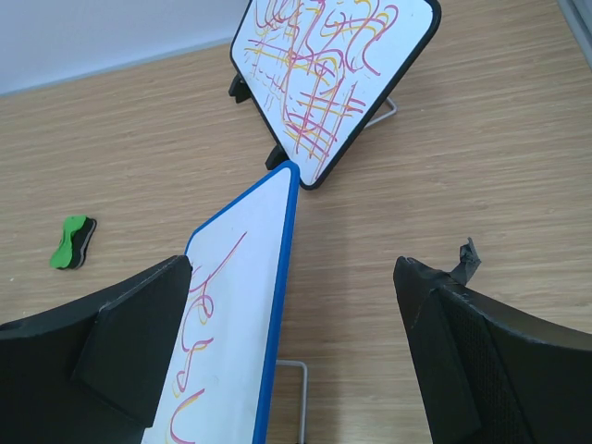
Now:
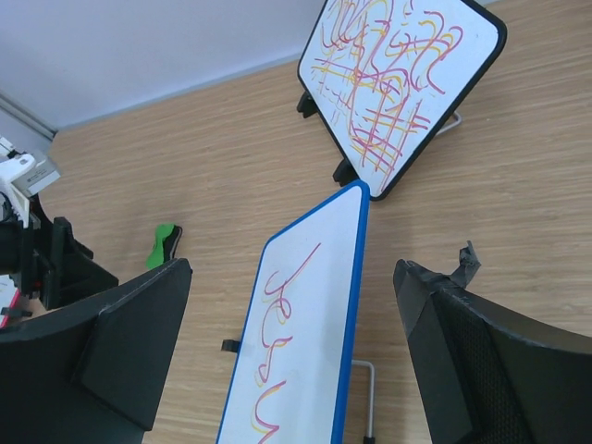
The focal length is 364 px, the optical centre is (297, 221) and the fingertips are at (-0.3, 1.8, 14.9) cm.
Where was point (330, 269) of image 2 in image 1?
[255, 260]
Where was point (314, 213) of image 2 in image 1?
[241, 200]
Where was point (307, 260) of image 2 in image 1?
[232, 251]
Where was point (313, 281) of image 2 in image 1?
[237, 274]
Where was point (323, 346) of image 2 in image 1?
[245, 346]
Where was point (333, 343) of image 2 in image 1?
[256, 342]
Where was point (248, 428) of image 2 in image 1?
out of view
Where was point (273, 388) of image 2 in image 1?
[191, 398]
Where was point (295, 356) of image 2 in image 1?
[216, 360]
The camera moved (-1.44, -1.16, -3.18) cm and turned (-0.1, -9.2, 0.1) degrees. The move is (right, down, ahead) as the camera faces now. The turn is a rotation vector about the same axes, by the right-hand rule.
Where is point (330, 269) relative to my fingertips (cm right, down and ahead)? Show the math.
Match in image 1: (255, 260)
Lens distortion: small
With the camera's turn undone = (255, 260) rotated by (0.1, 9.2, -0.1) degrees = (314, 259)
Parallax in x = 314 - 330 = -16 px
Pixels from centre = 314 - 297 = 17 px
Depth = (focal length × move right - pixels from centre × move ahead) / parallax = (364 × (-1.44) - 17 × (-3.18)) / (-16) = (-524.16 - (-54.06)) / (-16) = -470.1 / (-16) = 29.4 cm
Right of the camera = (x - centre x) × depth / focal length = (330 - 297) × 29.4 / 364 = 2.7 cm
Down from the camera = (y - centre y) × depth / focal length = (269 - 221) × 29.4 / 364 = 3.9 cm
From the fingertips = (right, down, depth) - fingertips = (2.7, 3.9, 29.4) - (-0.3, 1.8, 14.9) = (3.0, 2.1, 14.5) cm
Between the fingers? no
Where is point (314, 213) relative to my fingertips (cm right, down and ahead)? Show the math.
Match in image 1: (241, 200)
Lens distortion: small
With the camera's turn undone = (241, 200) rotated by (0.1, 9.2, -0.1) degrees = (300, 200)
Parallax in x = 300 - 314 = -14 px
Pixels from centre = 300 - 297 = 3 px
Depth = (focal length × move right - pixels from centre × move ahead) / parallax = (364 × (-1.44) - 3 × (-3.18)) / (-14) = (-524.16 - (-9.54)) / (-14) = -514.62 / (-14) = 36.8 cm
Right of the camera = (x - centre x) × depth / focal length = (314 - 297) × 36.8 / 364 = 1.7 cm
Down from the camera = (y - centre y) × depth / focal length = (213 - 221) × 36.8 / 364 = -0.8 cm
From the fingertips = (right, down, depth) - fingertips = (1.7, -0.8, 36.8) - (-0.3, 1.8, 14.9) = (2.0, -2.6, 21.9) cm
Between the fingers? no
